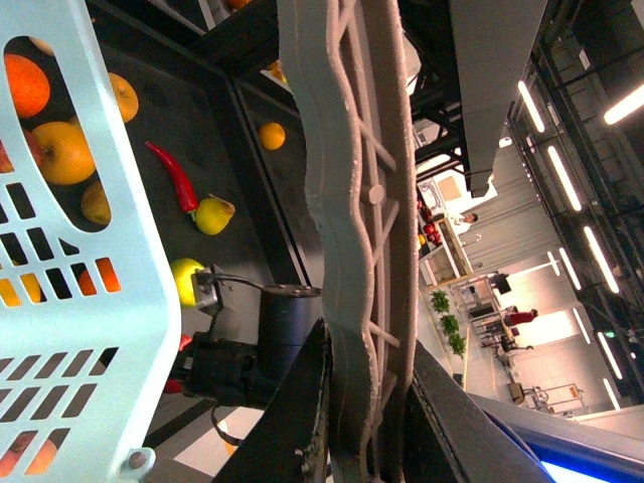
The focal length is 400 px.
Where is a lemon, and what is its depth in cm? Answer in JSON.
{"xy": [213, 215], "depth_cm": 74.1}
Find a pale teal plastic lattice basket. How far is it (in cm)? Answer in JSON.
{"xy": [54, 339], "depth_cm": 25.4}
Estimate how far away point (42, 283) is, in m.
0.25
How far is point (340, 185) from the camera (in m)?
0.07
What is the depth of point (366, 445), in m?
0.07
